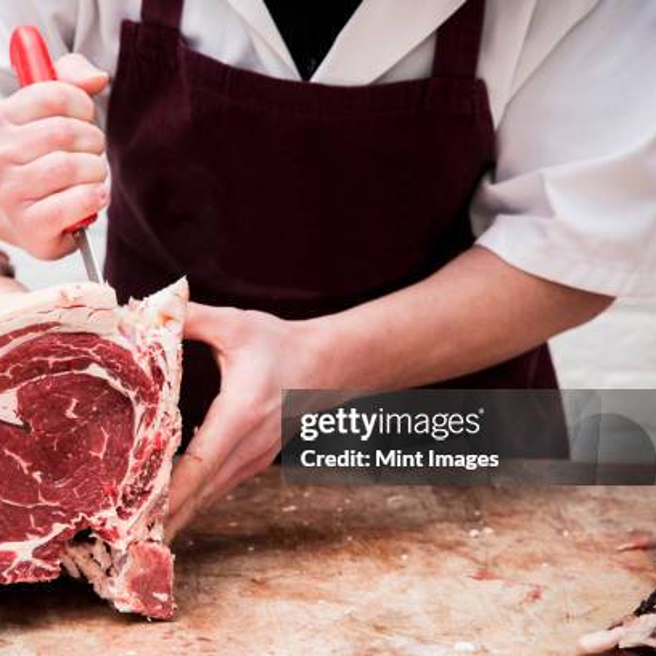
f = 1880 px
camera depth of the knife (m) = 1.30
distance camera to the surface at 553,520 (m) = 1.42
the surface at 235,237 z distance from camera (m) = 1.48
the surface at 394,335 camera distance (m) = 1.42
camera-to-surface at 312,258 distance (m) = 1.49
range the surface at 312,258 to the knife located at 44,71 (m) = 0.30
straight-line distance the surface at 394,335 to the surface at 553,520 (m) = 0.18
